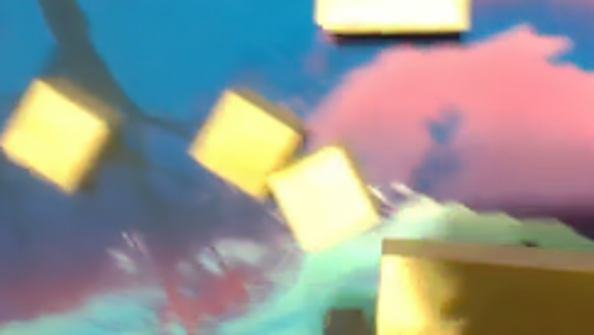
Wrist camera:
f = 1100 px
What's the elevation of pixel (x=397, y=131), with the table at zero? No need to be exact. Its height is 0.00 m.
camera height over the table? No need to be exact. The camera is at 0.43 m.
